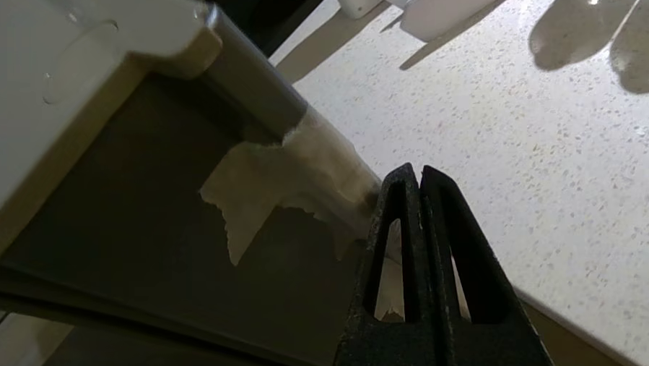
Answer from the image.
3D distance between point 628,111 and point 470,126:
5 inches.
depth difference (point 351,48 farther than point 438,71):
4 inches.
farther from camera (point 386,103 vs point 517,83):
Point 386,103.
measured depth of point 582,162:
14 inches.
